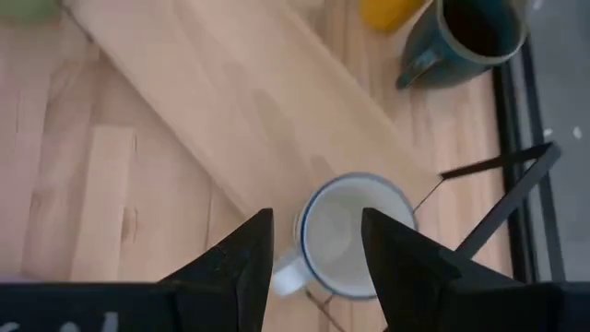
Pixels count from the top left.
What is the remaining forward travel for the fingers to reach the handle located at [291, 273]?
0.074 m

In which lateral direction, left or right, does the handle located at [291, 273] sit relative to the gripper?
left

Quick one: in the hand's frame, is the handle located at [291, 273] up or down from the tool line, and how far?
down 0.087 m

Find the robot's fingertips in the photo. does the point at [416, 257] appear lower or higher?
lower

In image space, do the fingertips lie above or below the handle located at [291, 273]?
above

